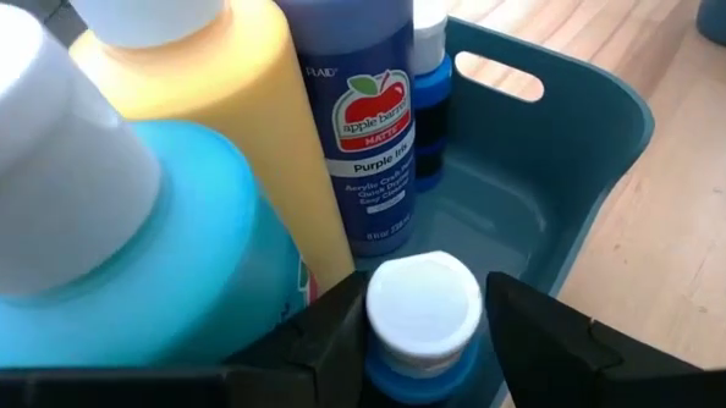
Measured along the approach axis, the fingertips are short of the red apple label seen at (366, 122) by 4 cm.
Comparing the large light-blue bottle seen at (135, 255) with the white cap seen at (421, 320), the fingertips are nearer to the white cap.
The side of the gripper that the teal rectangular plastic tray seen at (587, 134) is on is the right.
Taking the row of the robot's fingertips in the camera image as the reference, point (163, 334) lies below it.
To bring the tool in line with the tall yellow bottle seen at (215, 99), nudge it left.
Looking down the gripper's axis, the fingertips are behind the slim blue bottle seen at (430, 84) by 8 cm.
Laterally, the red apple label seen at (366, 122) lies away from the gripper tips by 2 cm to the left.
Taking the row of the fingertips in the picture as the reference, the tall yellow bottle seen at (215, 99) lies above it.
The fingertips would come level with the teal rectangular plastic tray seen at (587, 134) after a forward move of 8 cm.
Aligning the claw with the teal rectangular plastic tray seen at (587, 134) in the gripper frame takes 8 cm to the right and 3 cm up.
